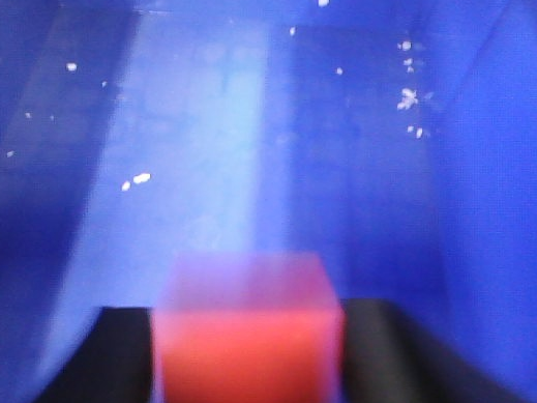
What's the sideways correction so the jaws line up with the red block near (247, 365) in centimeters? Answer in JSON. Use signs: + is left.
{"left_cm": -0.1}
In this picture, how far from the camera is the red block near (247, 365) in centimeters? Answer in JSON.
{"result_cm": 9.5}
